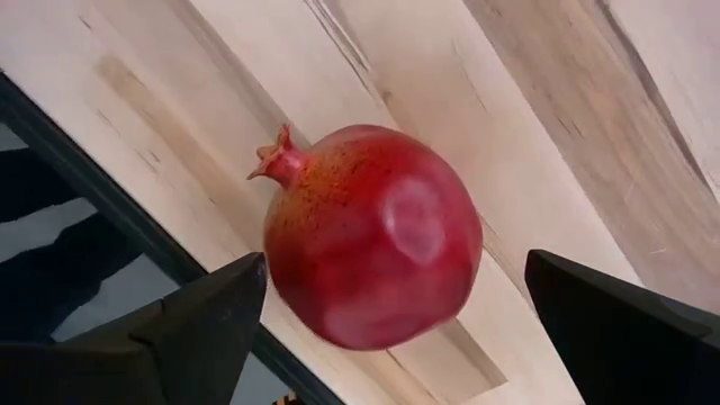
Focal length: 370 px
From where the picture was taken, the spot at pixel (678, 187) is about 16.2 cm away.
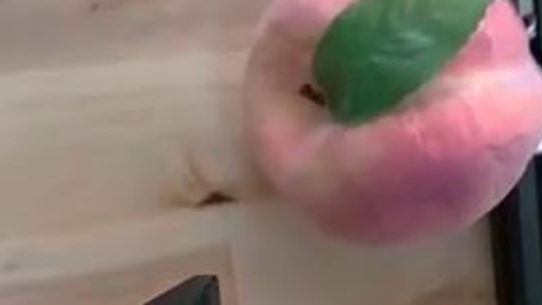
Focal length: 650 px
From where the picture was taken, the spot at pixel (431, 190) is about 14.9 cm away.
